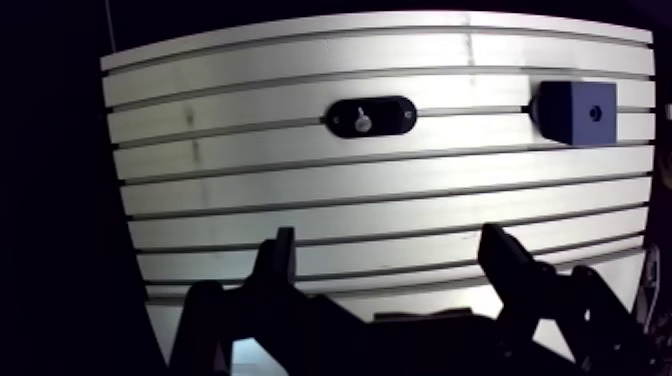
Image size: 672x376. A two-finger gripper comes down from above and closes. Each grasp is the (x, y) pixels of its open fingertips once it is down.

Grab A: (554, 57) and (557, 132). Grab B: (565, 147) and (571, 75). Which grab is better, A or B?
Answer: B

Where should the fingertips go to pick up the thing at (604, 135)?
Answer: [[574, 75], [575, 148]]

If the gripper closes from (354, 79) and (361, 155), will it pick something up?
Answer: Yes

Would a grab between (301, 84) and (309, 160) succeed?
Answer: No

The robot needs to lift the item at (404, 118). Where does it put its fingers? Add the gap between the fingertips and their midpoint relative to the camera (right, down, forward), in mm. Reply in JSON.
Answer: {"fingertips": [[365, 86], [373, 147]], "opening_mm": 72, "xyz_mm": [55, -86, 435]}

